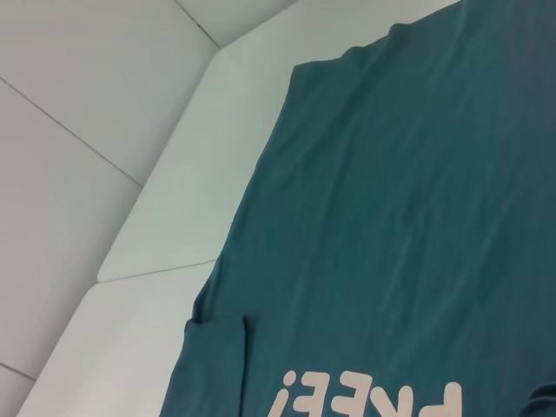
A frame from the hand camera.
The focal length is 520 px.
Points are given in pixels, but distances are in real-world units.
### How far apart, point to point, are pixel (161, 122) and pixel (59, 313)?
421 mm.

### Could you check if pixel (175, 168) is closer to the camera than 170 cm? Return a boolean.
True

